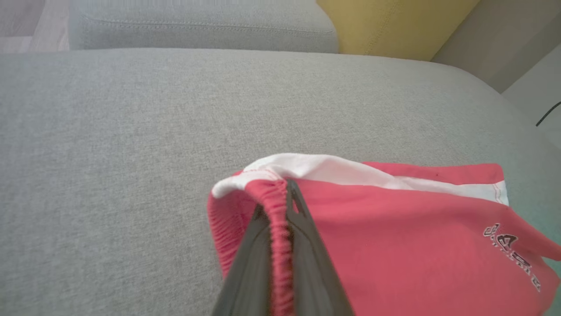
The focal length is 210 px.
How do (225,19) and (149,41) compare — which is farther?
(225,19)

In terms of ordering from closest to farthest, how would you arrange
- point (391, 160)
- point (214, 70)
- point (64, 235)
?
point (64, 235) → point (391, 160) → point (214, 70)

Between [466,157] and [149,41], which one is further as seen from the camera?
[149,41]

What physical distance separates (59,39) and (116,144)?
1.031m

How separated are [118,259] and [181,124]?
108mm

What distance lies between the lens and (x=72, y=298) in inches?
4.05

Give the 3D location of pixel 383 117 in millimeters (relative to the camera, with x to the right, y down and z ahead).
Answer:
(122, -60, 253)

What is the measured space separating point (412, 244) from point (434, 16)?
0.614m

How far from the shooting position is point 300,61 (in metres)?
0.297

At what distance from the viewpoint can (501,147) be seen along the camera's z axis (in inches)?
11.76

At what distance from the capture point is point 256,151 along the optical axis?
18.1 cm

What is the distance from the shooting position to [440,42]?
59.4 cm

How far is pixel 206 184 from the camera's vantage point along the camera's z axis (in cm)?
15.4

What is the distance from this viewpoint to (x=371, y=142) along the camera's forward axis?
0.221m

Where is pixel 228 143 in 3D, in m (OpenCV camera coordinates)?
(-0.043, -0.020, 0.178)

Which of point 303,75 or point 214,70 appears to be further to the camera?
point 303,75

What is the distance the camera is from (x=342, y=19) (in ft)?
1.842

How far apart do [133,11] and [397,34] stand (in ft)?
1.834

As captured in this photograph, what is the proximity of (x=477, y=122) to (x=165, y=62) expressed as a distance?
0.440 metres

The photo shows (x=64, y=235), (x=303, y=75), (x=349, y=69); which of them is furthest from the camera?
(x=349, y=69)

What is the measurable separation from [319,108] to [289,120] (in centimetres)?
4.6

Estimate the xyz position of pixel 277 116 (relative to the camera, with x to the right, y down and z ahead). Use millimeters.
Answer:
(-3, -51, 211)

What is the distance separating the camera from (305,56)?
31.2 centimetres
